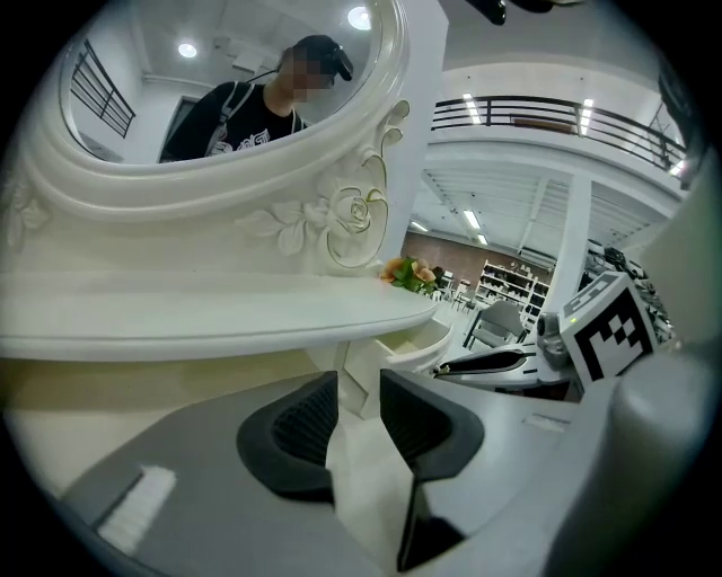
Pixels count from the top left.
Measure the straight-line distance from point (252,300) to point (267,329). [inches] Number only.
1.7
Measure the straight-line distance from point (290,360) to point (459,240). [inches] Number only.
188.5
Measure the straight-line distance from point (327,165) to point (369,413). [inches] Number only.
10.6
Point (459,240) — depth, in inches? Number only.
155.6
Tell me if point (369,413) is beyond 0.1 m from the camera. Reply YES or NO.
YES
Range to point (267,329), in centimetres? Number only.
9.1
